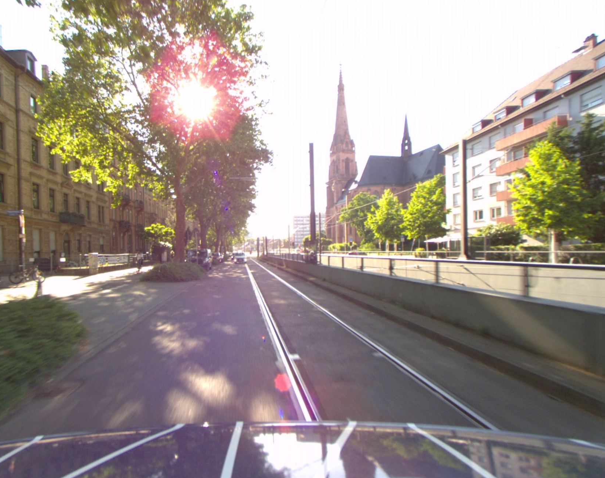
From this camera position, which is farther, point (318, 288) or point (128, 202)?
point (128, 202)

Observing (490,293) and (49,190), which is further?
(49,190)

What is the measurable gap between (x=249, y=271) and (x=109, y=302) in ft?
52.2

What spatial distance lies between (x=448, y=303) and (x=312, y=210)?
12.0 meters

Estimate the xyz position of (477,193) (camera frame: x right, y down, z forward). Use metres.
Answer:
(21.58, -5.66, 48.13)

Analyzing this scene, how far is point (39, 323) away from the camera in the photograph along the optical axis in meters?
4.65

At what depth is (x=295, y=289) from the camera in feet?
45.6

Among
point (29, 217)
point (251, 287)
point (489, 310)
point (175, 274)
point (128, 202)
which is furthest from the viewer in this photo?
point (128, 202)

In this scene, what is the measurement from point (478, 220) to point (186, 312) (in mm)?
46631

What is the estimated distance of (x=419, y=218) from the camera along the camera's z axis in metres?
40.6

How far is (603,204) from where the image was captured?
28.6m

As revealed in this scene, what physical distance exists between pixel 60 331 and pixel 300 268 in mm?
16441

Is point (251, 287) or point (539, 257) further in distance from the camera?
point (539, 257)

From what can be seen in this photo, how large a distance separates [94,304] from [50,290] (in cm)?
531

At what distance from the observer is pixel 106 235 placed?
118 feet

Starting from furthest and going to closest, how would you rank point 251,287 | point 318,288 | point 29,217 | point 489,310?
1. point 29,217
2. point 251,287
3. point 318,288
4. point 489,310

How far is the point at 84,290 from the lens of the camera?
12.5m

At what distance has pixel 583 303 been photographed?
43.2 feet

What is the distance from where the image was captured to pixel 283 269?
2497 centimetres

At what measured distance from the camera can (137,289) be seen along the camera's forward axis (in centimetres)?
1333

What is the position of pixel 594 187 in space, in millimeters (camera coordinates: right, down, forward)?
(20718, -3638, 29189)

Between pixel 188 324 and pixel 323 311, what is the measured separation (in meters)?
3.61

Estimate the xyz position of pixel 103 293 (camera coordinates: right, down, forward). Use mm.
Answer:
(-7938, 2143, 11941)
